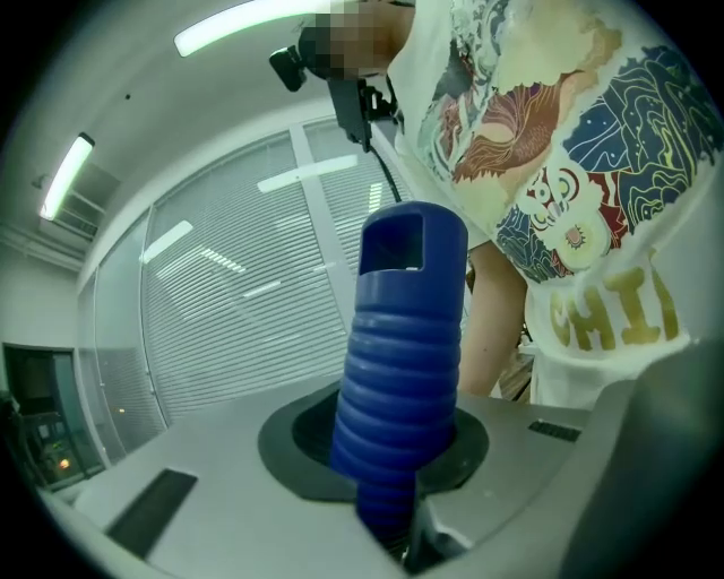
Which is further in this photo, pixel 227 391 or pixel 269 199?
pixel 269 199

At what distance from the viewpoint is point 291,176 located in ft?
2.603

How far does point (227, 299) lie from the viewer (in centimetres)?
66.8

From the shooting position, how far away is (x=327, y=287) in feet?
2.259

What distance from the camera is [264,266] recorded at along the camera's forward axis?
69.9cm

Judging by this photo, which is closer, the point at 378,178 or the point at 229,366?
the point at 229,366

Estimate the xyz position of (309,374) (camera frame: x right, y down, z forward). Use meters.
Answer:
(-0.219, 0.337, 0.622)

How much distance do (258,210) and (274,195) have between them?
11.8 cm

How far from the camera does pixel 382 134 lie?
0.871 meters

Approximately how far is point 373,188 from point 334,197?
206 mm

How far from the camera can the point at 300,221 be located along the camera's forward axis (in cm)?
74.1

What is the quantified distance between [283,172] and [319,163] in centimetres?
21.2

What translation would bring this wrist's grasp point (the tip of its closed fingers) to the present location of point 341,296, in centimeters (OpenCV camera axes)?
(-10.2, -2.8, 57.1)

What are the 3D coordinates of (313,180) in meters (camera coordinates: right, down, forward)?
(-0.266, -0.581, 0.788)

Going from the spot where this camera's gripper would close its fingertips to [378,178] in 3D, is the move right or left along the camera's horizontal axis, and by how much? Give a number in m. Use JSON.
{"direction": "right", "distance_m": 0.065}

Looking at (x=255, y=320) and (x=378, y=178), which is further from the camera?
(x=378, y=178)

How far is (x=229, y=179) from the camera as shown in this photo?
0.791m

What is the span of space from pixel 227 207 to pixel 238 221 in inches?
5.87

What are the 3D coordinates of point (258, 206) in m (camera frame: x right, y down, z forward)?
(-0.553, -0.441, 0.756)

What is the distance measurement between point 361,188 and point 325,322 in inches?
26.48

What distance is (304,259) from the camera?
70.8cm

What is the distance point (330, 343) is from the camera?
2.133 ft

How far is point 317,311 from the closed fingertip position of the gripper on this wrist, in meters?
0.595

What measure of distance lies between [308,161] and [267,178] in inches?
9.93

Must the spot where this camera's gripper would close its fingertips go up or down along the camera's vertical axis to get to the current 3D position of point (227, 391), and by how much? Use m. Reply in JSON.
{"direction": "down", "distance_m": 0.411}
